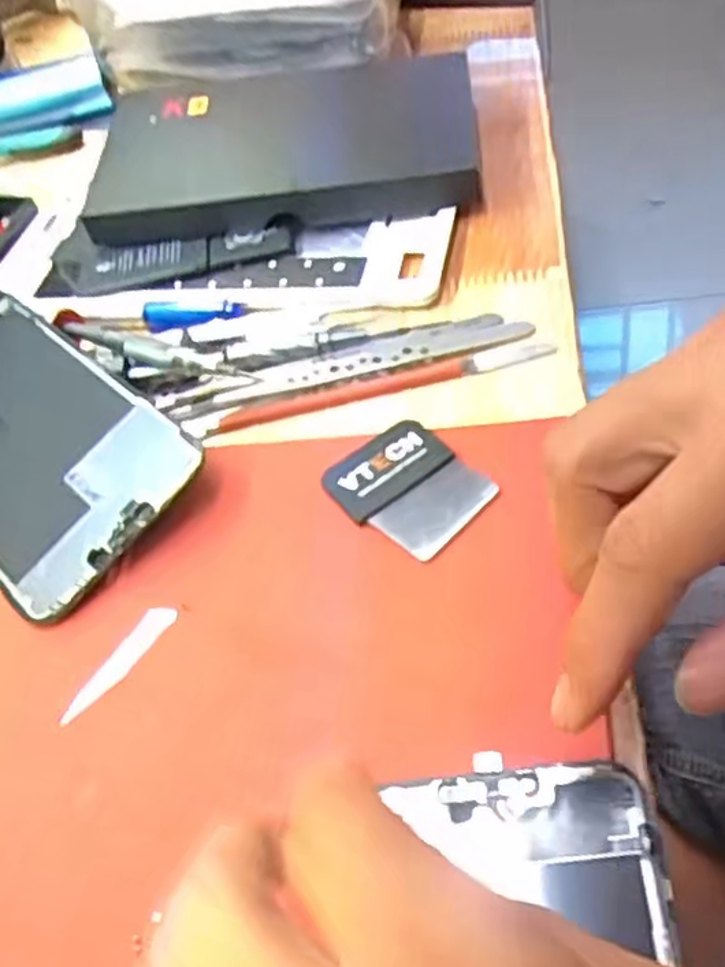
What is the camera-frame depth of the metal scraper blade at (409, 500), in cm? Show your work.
Opposite edges: (365, 444), (457, 535)
True span parallel to the image plane ~ 4.2 cm
Apparent span = sqrt((457 - 365)**2 + (535 - 444)**2) = 129 px
Focal length ~ 860 px
Distance = focal length * true span / apparent span = 860 * 4.2 / 129 = 28.0 cm
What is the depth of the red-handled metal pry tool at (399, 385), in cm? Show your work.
Opposite edges: (213, 425), (553, 346)
True span parallel to the image plane ~ 12.9 cm
Apparent span = sqrt((553 - 213)**2 + (425 - 346)**2) = 349 px
Distance = focal length * true span / apparent span = 860 * 12.9 / 349 = 31.8 cm
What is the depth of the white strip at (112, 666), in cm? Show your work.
Opposite edges: (169, 608), (63, 726)
True span parallel to the image plane ~ 4.6 cm
Apparent span = sqrt((169 - 63)**2 + (726 - 608)**2) = 159 px
Distance = focal length * true span / apparent span = 860 * 4.6 / 159 = 24.9 cm
